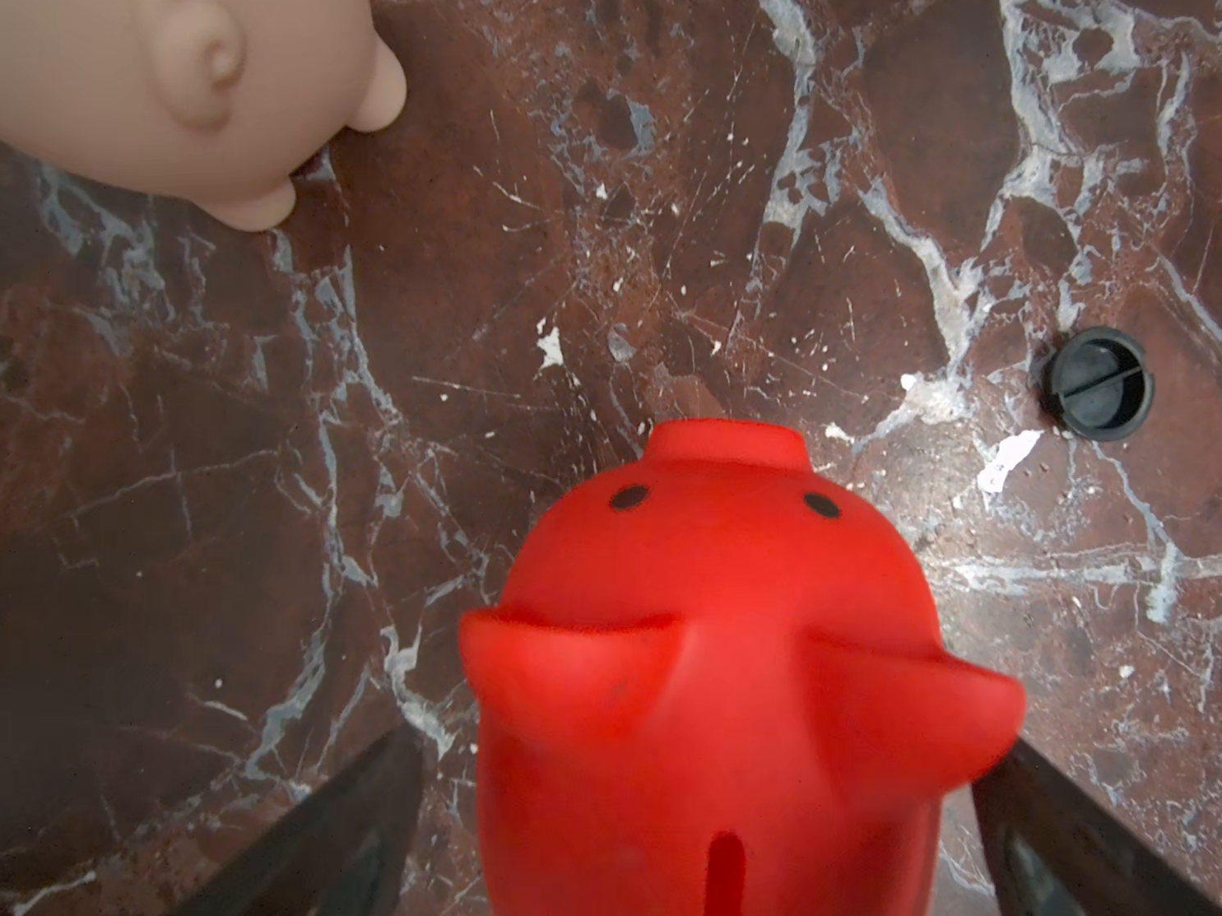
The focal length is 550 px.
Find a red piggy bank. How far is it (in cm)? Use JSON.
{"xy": [732, 732], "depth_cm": 7.9}
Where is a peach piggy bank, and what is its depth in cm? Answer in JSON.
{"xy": [173, 73], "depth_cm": 11.2}
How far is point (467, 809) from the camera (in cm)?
17.8
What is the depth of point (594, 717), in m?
0.075
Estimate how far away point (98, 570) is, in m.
0.175
